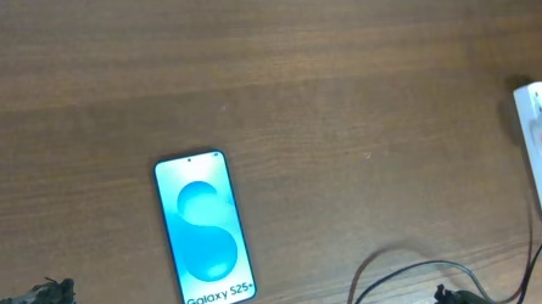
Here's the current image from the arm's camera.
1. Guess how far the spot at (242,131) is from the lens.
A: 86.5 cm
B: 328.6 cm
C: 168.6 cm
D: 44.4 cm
D
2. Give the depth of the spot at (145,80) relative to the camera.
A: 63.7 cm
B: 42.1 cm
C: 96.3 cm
B
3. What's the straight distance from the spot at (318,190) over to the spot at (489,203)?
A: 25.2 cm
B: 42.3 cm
A
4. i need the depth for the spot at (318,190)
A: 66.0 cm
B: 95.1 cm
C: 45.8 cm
C
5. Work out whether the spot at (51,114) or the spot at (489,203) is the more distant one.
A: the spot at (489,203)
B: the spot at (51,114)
A
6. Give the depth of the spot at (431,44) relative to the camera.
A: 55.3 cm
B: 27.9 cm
A
